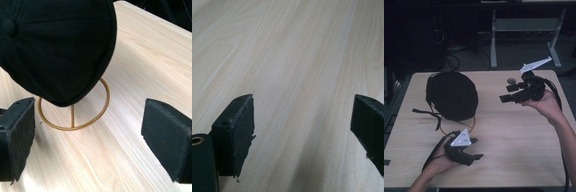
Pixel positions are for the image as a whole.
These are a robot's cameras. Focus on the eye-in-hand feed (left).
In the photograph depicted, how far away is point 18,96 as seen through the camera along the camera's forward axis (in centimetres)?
40.9

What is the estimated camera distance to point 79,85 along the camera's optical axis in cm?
23.2

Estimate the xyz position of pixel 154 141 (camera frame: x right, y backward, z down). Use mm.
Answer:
(30, -95, 24)

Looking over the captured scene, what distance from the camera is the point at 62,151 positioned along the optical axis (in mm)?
312

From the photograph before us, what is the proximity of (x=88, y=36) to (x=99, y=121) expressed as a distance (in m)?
0.189

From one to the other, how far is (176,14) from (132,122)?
1.450 meters

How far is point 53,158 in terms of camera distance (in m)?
0.306

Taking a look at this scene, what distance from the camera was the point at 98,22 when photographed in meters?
0.191

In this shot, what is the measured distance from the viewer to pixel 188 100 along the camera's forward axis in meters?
0.341

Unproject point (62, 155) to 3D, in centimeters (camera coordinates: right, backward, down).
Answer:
(-6.0, -30.7, 10.7)

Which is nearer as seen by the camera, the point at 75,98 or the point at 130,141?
the point at 75,98

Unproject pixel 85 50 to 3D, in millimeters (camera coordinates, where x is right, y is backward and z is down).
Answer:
(-12, -198, -51)

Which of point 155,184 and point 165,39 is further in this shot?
point 165,39

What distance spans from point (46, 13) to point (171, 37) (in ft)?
1.219

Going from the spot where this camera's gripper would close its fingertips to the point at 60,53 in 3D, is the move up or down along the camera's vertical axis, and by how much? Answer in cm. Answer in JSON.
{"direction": "up", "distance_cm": 5.2}

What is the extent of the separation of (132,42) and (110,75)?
0.402 ft

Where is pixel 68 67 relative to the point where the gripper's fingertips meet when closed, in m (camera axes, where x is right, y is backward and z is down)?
(-0.025, -0.086, -0.039)

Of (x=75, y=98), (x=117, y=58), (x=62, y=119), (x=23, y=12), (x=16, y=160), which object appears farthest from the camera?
(x=117, y=58)

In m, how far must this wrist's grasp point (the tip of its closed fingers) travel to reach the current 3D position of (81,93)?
0.142

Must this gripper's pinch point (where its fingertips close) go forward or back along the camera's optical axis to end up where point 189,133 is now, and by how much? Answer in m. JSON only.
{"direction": "back", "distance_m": 0.041}

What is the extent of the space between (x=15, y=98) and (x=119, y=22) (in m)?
0.371

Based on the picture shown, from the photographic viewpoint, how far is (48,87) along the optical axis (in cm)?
21.1

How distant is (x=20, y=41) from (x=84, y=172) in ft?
0.735

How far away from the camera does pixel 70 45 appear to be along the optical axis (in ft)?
0.602

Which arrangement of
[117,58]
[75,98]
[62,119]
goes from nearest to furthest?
[75,98], [62,119], [117,58]

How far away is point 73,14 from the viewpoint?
171 millimetres

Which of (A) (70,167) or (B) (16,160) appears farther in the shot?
(A) (70,167)
